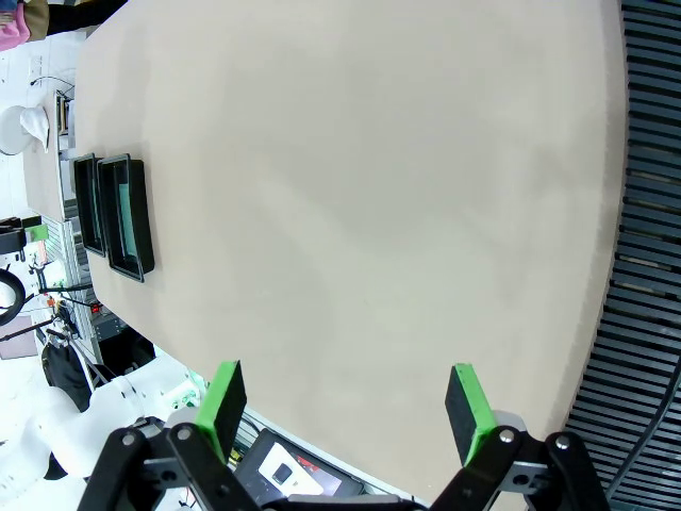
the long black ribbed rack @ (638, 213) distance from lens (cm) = 16.0
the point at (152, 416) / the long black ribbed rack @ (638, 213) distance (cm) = 94.5
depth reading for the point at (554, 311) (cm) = 22.4
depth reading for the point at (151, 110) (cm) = 44.7
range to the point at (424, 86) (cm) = 23.8
